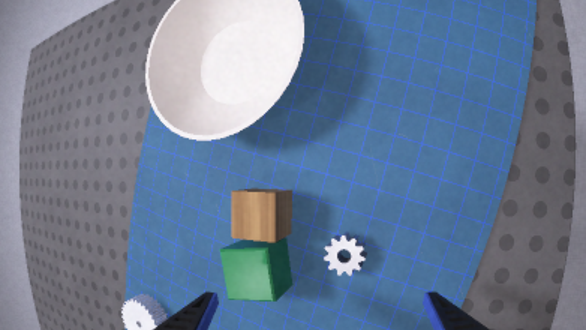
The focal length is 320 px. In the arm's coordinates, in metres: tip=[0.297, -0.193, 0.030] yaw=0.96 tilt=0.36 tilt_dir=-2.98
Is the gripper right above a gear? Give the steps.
Gear: pixel (340, 258)
Where the gripper would land: (341, 269)
Error right in the image ≈ 0.001 m
Error up in the image ≈ 0.009 m
Image right, in the arm's axes = (cos(yaw), sin(yaw)) = (cos(0.96), sin(0.96)) = (0.574, 0.819)
Image up, in the arm's axes = (-sin(yaw), cos(yaw)) = (-0.819, 0.574)
Move = error right * image right + error up * image up = 0.001 * (0.574, 0.819) + 0.009 * (-0.819, 0.574) = (-0.007, 0.006) m
Target = tip + move = (0.297, -0.193) + (-0.007, 0.006) = (0.290, -0.187) m
Length of the move = sqrt((-0.007)^2 + 0.006^2) = 0.009 m
Lined up (within 0.02 m)? 0.009 < 0.02, so yes
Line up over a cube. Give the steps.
Cube: pixel (261, 213)
Where the gripper would land: (341, 269)
Error right in the image ≈ -0.043 m
Error up in the image ≈ 0.041 m
Image right, in the arm's axes = (cos(yaw), sin(yaw)) = (cos(0.96), sin(0.96)) = (0.574, 0.819)
Image up, in the arm's axes = (-sin(yaw), cos(yaw)) = (-0.819, 0.574)
Move = error right * image right + error up * image up = -0.043 * (0.574, 0.819) + 0.041 * (-0.819, 0.574) = (-0.058, -0.012) m
Target = tip + move = (0.297, -0.193) + (-0.058, -0.012) = (0.239, -0.205) m
Length of the move = sqrt((-0.058)^2 + (-0.012)^2) = 0.059 m
Lined up before the move (within 0.02 m)? 0.059 >= 0.02, so no
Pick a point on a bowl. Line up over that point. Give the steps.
Bowl: pixel (224, 53)
Where the gripper would land: (341, 269)
Error right in the image ≈ -0.088 m
Error up in the image ≈ 0.156 m
Image right, in the arm's axes = (cos(yaw), sin(yaw)) = (cos(0.96), sin(0.96)) = (0.574, 0.819)
Image up, in the arm's axes = (-sin(yaw), cos(yaw)) = (-0.819, 0.574)
Move = error right * image right + error up * image up = -0.088 * (0.574, 0.819) + 0.156 * (-0.819, 0.574) = (-0.178, 0.017) m
Target = tip + move = (0.297, -0.193) + (-0.178, 0.017) = (0.119, -0.176) m
Length of the move = sqrt((-0.178)^2 + 0.017^2) = 0.179 m
Lined up before the move (within 0.02 m)? 0.179 >= 0.02, so no
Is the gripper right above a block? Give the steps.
Block: pixel (257, 270)
Where the gripper would land: (341, 269)
Error right in the image ≈ -0.046 m
Error up in the image ≈ 0.006 m
Image right, in the arm's axes = (cos(yaw), sin(yaw)) = (cos(0.96), sin(0.96)) = (0.574, 0.819)
Image up, in the arm's axes = (-sin(yaw), cos(yaw)) = (-0.819, 0.574)
Move = error right * image right + error up * image up = -0.046 * (0.574, 0.819) + 0.006 * (-0.819, 0.574) = (-0.031, -0.034) m
Target = tip + move = (0.297, -0.193) + (-0.031, -0.034) = (0.266, -0.227) m
Length of the move = sqrt((-0.031)^2 + (-0.034)^2) = 0.046 m
Lined up (within 0.02 m)? 0.046 >= 0.02, so no
